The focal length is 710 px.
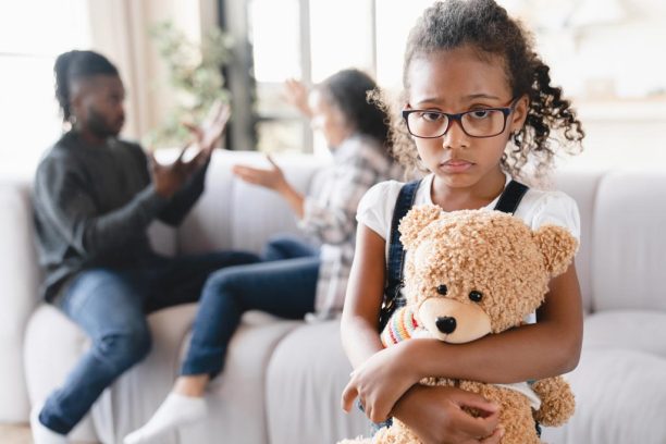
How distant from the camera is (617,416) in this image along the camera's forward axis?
150 cm

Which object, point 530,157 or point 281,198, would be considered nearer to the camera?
point 530,157

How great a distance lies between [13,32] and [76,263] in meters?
1.89

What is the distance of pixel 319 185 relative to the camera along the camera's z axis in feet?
8.20

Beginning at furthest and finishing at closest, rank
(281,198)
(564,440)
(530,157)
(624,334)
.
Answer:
(281,198), (624,334), (564,440), (530,157)

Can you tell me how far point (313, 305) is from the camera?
2.10 m

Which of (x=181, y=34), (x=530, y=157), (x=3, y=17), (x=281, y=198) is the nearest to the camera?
(x=530, y=157)

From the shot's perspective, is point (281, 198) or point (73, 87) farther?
point (281, 198)

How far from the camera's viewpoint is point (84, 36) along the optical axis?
3840 millimetres

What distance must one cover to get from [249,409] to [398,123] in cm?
105

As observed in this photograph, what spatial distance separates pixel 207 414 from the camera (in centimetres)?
191

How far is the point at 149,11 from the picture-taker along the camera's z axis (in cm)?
430

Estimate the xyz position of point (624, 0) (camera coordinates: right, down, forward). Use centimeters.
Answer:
(149, -113, 362)

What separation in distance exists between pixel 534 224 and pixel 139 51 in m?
3.75

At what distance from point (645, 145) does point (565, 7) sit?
849 millimetres

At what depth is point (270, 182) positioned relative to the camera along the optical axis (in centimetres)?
208

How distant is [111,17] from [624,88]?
9.34 feet

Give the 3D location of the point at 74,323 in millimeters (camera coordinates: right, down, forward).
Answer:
(-789, 311, 2160)

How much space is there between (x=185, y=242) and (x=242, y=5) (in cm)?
223

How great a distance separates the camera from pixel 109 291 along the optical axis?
6.81 feet

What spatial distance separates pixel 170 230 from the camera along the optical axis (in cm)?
269

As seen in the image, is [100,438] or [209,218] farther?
[209,218]

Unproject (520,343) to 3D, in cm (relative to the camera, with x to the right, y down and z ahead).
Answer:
(22, 14, 84)
